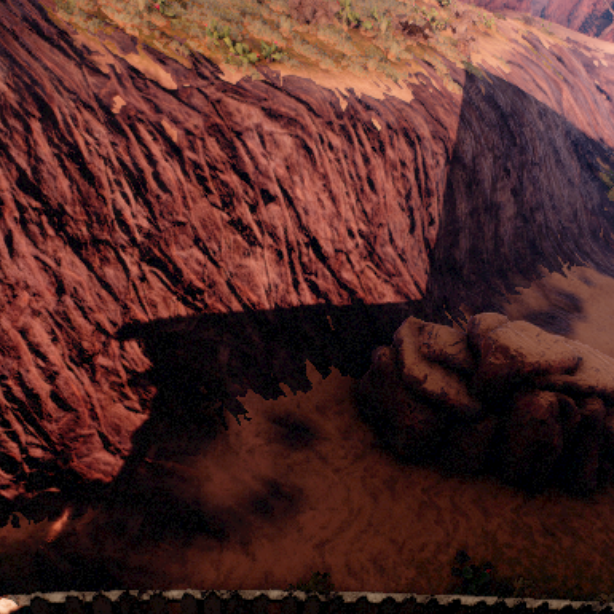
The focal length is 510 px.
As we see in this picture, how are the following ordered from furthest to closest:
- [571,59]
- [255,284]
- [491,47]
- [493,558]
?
[571,59] → [491,47] → [255,284] → [493,558]

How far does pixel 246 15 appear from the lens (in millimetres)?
12604

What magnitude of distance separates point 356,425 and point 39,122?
634 cm

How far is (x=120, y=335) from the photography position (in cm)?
796

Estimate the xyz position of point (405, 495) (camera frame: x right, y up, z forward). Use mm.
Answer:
(1512, -2881, 7361)

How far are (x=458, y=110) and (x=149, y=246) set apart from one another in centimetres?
930

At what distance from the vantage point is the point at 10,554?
615 cm

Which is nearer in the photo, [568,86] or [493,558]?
[493,558]

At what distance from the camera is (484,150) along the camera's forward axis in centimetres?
1404

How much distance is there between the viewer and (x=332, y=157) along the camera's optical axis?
34.5 ft

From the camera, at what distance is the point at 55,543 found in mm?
6330

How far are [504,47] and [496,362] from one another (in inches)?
704

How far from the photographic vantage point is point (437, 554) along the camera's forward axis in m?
6.46

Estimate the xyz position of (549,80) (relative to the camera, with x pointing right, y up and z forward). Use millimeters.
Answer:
(9966, 9138, 20907)

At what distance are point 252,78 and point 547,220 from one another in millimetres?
10923

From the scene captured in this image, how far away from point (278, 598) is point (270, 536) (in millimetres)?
1668

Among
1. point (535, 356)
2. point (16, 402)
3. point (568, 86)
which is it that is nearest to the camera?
point (16, 402)

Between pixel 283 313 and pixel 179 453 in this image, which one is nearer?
pixel 179 453

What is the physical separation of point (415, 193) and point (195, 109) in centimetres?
481

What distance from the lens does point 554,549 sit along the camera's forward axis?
6.59m

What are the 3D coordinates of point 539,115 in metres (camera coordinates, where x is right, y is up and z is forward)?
(8.21, 6.63, 17.84)

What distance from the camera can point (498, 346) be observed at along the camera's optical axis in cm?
768
